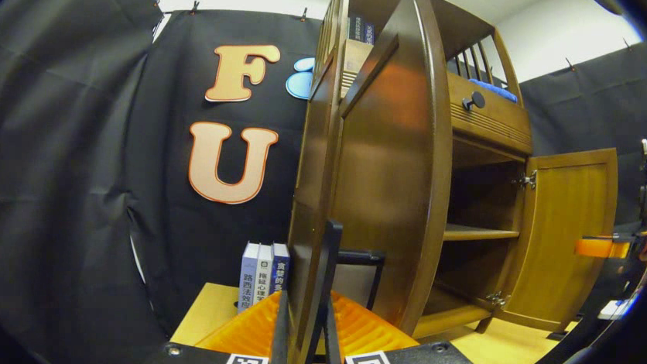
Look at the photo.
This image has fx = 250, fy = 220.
shelf pixel	(480, 233)
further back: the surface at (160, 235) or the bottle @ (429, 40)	not in view
distance from camera to the shoe cabinet @ (484, 118) (metres)	0.45
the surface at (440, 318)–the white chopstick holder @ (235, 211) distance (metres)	no white chopstick holder visible
